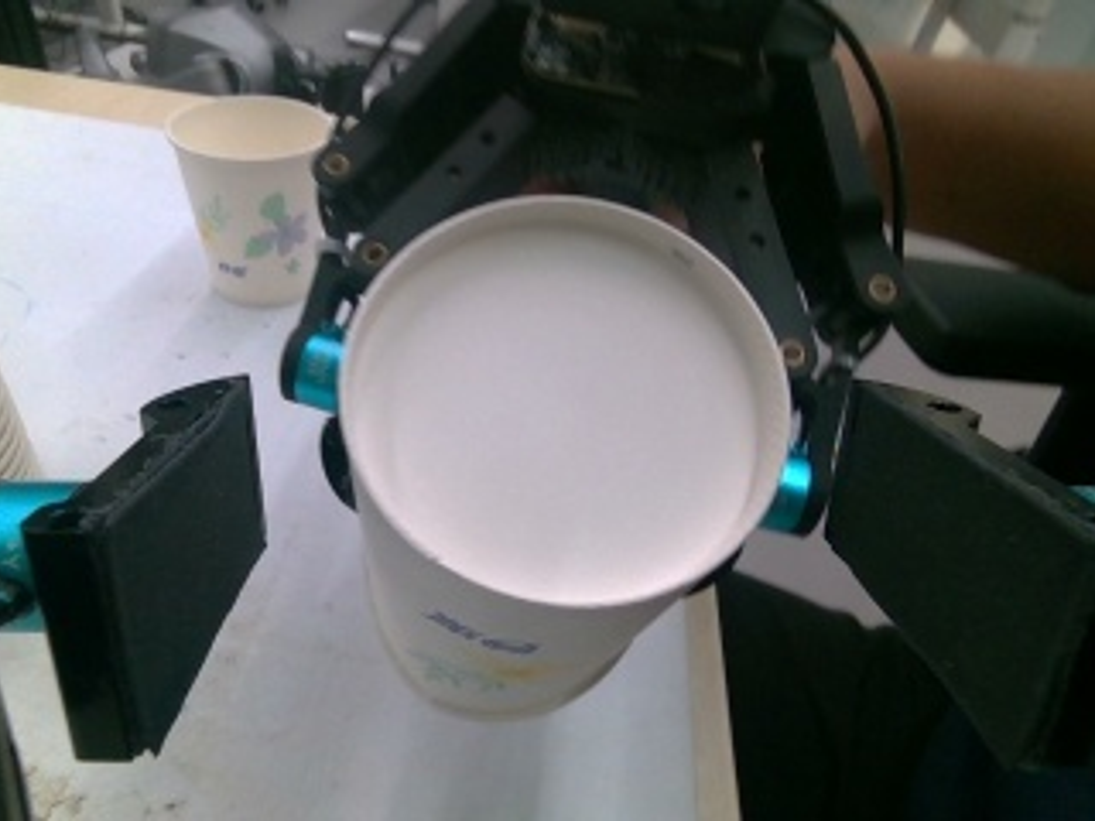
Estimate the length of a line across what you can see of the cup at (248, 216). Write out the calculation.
Real size ~ 9.7 cm
Endpoints: (248, 97), (248, 302)
Apparent size = 302 - 97 = 205 px
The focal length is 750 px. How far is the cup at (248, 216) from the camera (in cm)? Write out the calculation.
Distance from the camera = focal length * real size / apparent size = 750 * 9.7 / 205 = 35.5 cm
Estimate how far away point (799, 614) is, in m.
0.38
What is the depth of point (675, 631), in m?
0.26
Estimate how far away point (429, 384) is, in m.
0.09
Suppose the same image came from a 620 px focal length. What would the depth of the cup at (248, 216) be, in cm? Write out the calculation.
Distance from the camera = focal length * real size / apparent size = 620 * 9.7 / 205 = 29.3 cm
